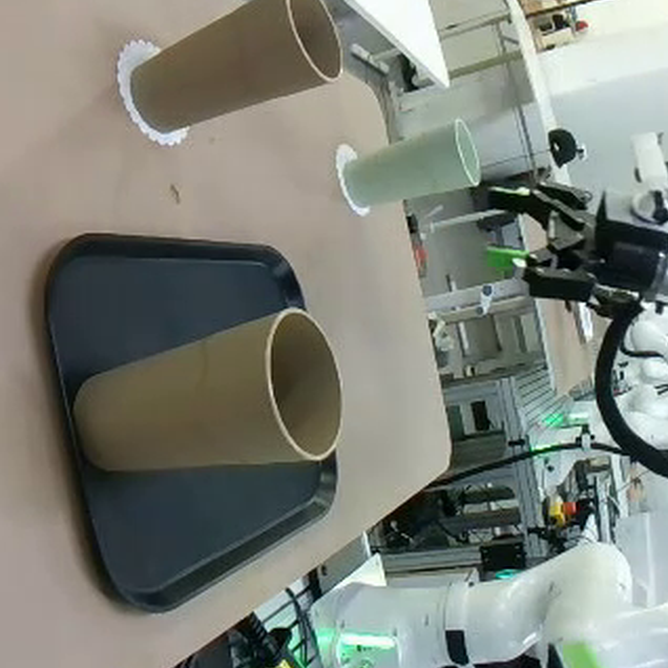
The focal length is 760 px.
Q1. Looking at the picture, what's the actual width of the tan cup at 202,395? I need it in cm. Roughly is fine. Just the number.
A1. 7

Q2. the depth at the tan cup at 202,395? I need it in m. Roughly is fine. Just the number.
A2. 0.41

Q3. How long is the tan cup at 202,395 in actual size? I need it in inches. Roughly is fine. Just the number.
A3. 7

